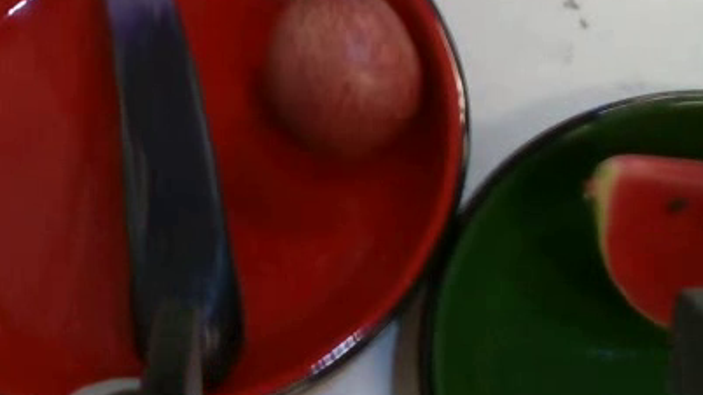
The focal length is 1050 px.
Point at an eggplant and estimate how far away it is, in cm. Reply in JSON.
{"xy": [165, 177], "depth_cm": 38.3}
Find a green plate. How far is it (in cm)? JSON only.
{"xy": [513, 387], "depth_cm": 37.6}
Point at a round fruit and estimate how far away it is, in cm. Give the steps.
Location: (343, 69)
Endpoints: (286, 6), (399, 137)
Apparent span = √((399 − 286)² + (137 − 6)²) = 173 px
Physical span ≈ 6.5 cm
Distance from the camera = focal length × physical span / apparent span = 1050 × 6.5 / 173 = 39.5 cm
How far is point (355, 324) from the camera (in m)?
0.363
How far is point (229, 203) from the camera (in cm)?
41.6
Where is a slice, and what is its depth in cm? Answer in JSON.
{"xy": [700, 236], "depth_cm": 33.8}
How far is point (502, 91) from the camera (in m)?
0.437
